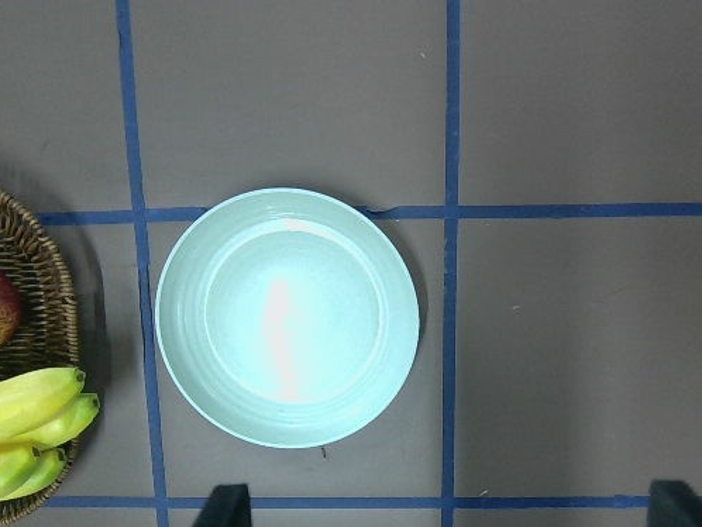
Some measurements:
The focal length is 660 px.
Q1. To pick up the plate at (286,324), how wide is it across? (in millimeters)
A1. About 197 mm across.

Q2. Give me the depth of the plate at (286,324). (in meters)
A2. Approximately 0.512 m.

